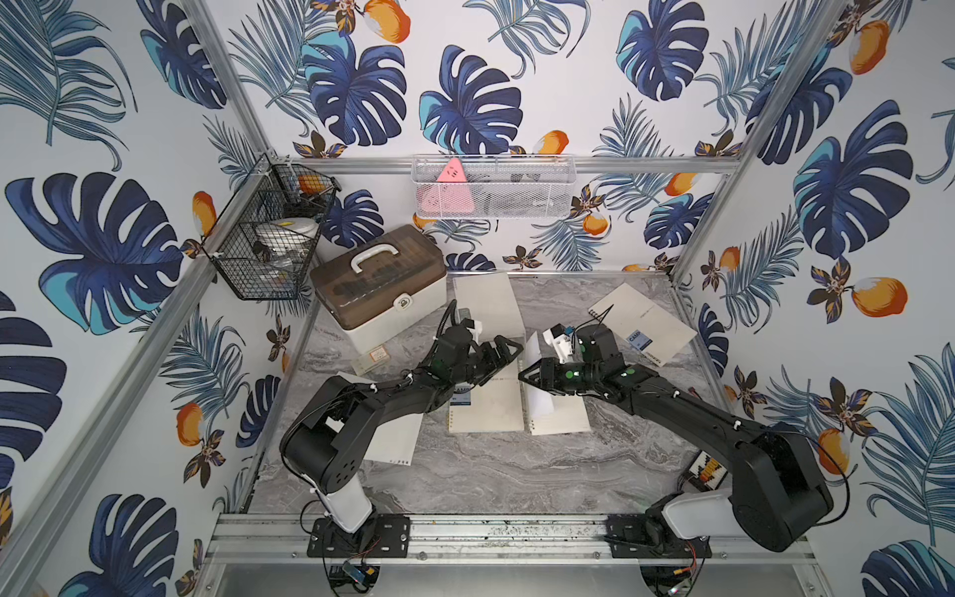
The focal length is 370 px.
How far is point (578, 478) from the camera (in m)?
0.84
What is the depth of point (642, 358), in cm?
103.5
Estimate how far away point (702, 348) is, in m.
1.12
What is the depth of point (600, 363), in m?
0.67
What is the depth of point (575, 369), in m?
0.74
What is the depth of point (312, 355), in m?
1.04
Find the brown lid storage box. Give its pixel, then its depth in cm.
(358, 284), 99.1 cm
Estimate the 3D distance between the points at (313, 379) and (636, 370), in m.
0.80
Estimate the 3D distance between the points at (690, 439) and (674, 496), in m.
0.22
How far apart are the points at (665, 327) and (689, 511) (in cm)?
62.3
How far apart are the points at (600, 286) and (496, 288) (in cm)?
34.1
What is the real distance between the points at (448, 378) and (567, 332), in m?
0.28
